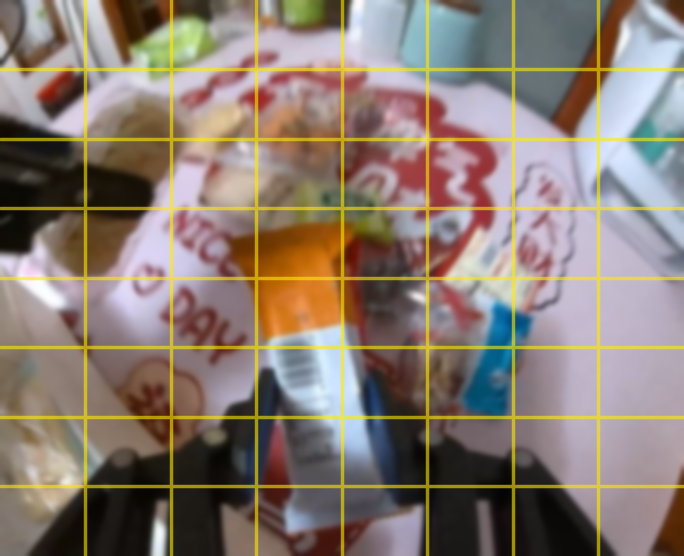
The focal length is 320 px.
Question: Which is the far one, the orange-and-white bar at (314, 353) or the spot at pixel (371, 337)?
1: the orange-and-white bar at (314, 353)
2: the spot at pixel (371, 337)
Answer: 2: the spot at pixel (371, 337)

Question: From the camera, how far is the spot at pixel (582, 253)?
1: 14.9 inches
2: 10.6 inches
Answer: 2: 10.6 inches

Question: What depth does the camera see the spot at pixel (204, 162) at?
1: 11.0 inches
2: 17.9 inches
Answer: 1: 11.0 inches

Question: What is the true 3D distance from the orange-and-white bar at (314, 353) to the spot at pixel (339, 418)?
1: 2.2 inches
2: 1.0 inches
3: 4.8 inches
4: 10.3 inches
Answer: 2: 1.0 inches

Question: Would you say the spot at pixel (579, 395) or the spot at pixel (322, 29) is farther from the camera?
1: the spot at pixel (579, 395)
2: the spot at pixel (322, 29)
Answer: 2: the spot at pixel (322, 29)

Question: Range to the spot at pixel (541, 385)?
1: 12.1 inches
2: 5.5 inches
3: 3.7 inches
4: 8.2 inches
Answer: 4: 8.2 inches

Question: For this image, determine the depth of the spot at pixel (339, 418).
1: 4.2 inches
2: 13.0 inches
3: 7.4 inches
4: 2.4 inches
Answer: 1: 4.2 inches

